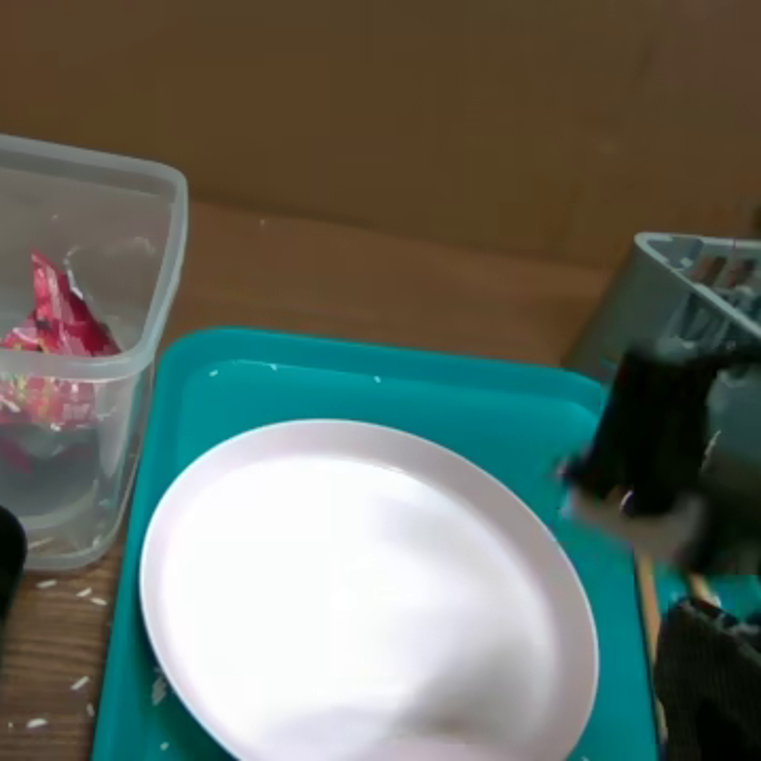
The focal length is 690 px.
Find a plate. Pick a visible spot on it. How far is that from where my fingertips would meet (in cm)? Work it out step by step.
Where the fingertips would meet: pixel (325, 626), depth: about 9.5 cm
Plate: pixel (368, 616), depth: about 28.3 cm
Forward = object depth - fingertip depth = 28.3 - 9.5 = 18.8 cm
Right of the fingertips: about 1.6 cm
Down from the fingertips: about 6.2 cm
Distance = sqrt(forward^2 + right^2 + down^2) = sqrt(18.8^2 + 1.6^2 + 6.2^2) = 19.9 cm
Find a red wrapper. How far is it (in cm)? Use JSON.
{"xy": [45, 402], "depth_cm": 22.4}
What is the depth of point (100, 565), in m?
0.282
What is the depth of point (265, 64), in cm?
53.9
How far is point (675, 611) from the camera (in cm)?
9.2
